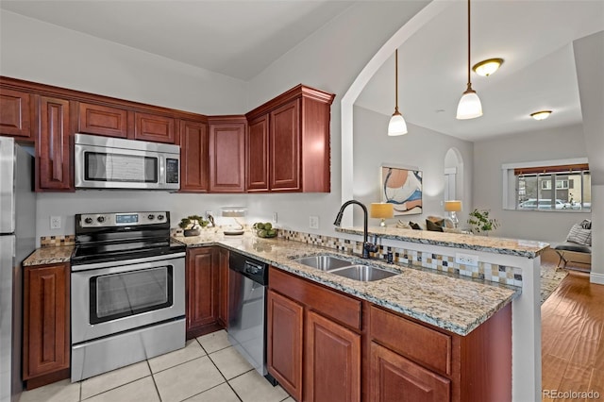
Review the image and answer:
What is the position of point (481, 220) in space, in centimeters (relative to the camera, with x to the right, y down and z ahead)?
(406, 44, 627)

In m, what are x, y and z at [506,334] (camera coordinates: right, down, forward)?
(0.96, 0.63, 1.31)

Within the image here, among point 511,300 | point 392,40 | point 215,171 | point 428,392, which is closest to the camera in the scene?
point 428,392

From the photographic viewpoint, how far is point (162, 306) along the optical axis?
2314mm

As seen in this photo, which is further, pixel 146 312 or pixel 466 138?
pixel 466 138

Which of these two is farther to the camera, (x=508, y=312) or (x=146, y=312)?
(x=146, y=312)

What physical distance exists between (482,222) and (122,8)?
301 inches

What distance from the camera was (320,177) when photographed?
2.34 metres

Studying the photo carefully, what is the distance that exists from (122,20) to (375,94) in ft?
10.1

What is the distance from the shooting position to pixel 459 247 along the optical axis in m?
1.57

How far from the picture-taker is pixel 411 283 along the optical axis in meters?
1.42

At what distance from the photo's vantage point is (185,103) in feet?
10.6

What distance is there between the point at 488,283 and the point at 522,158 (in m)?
7.14

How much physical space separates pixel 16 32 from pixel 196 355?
3.14 meters

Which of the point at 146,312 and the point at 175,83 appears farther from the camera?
the point at 175,83

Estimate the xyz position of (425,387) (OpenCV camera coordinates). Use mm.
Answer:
(469, 710, 1058)

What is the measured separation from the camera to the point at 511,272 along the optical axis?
4.53 feet

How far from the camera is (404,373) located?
114 cm

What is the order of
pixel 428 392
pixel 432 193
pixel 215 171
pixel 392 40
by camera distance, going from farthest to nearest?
pixel 432 193 > pixel 215 171 > pixel 392 40 > pixel 428 392

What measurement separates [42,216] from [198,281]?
143cm

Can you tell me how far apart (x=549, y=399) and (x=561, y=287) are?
123 inches

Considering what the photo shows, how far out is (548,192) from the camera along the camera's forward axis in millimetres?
6559

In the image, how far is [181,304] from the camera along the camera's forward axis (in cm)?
240
